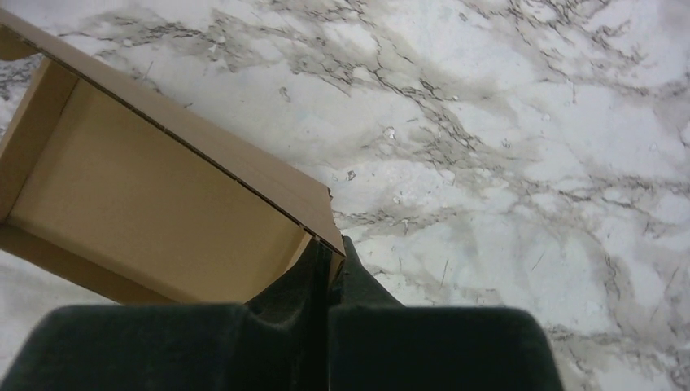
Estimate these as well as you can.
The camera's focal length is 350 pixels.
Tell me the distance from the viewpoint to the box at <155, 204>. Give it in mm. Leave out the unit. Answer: 259
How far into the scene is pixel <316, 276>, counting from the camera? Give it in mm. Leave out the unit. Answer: 98
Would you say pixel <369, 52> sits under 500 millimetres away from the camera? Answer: Yes.
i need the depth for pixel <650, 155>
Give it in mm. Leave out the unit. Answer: 302
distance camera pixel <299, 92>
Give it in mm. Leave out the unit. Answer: 268
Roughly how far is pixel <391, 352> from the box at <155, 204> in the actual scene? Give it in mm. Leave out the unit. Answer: 271
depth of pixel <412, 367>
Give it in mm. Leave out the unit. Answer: 30
